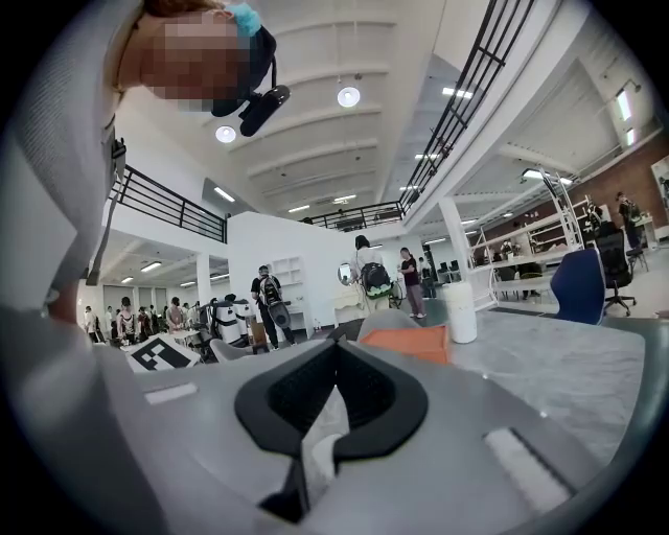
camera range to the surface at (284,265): 12.3ft.
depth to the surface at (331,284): 12.1ft.
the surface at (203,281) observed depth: 10.1ft.
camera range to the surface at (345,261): 12.3ft.
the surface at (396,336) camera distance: 1.4ft.
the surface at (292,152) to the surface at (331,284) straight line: 16.8ft.
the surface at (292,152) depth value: 16.6ft.
